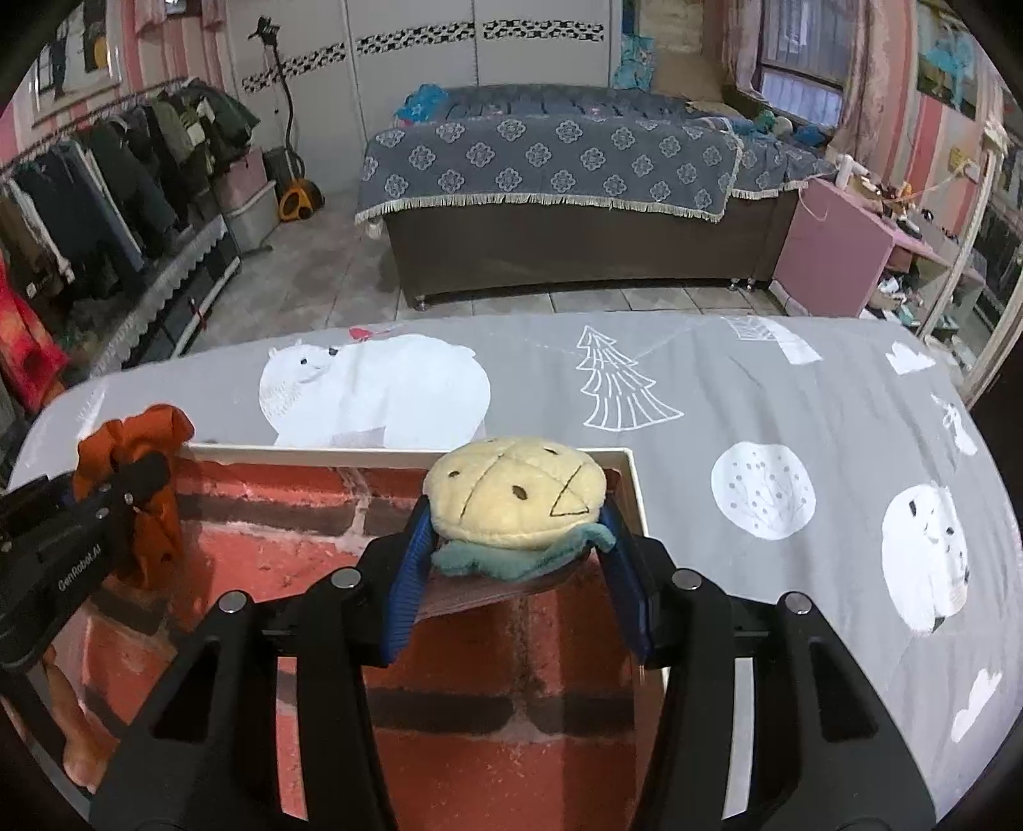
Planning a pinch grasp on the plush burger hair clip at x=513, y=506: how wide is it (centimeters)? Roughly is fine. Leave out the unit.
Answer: 5
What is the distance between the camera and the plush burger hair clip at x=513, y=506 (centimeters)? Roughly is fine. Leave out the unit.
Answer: 10
